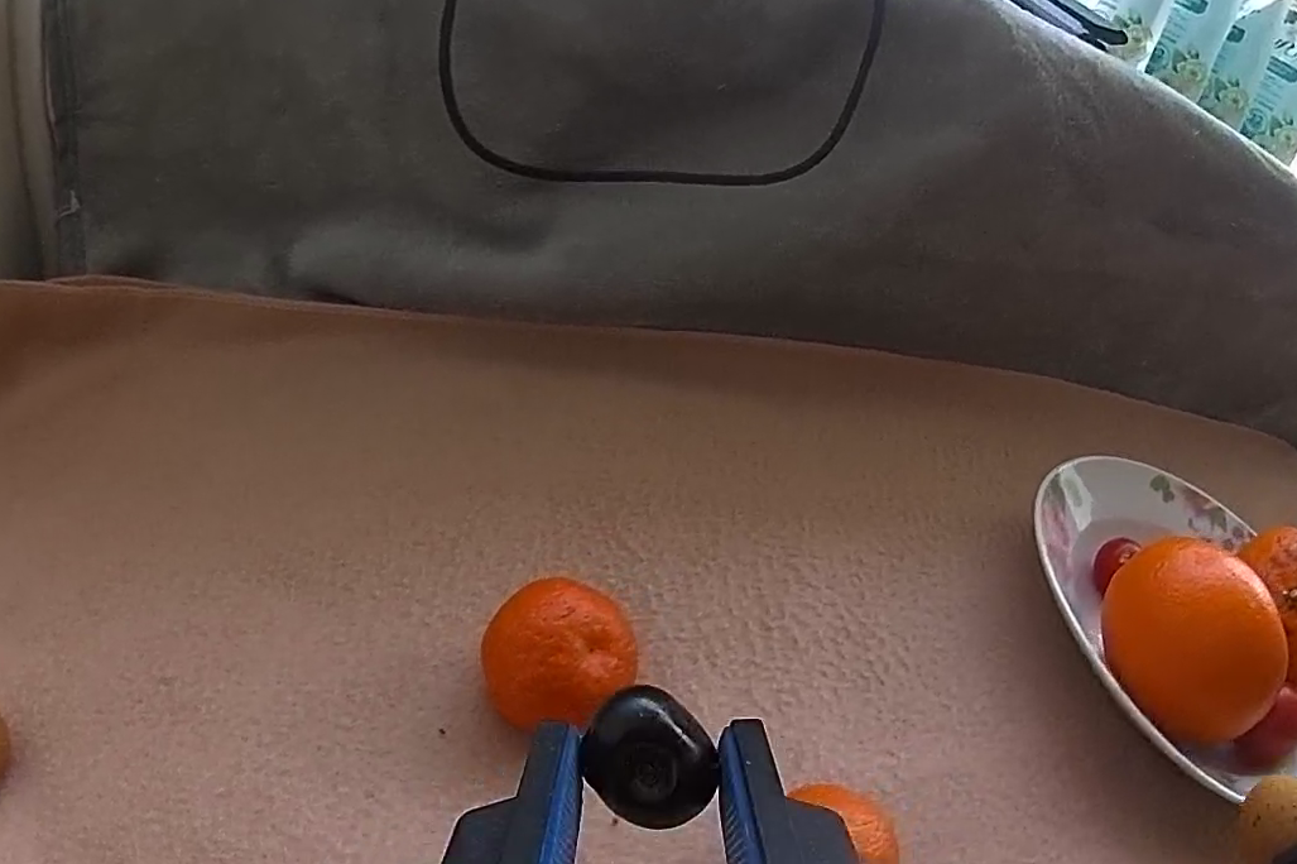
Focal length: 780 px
Operator: Measure the width of the small dark fruit @ (648,757) from the image.
Robot: Approximately 0.023 m
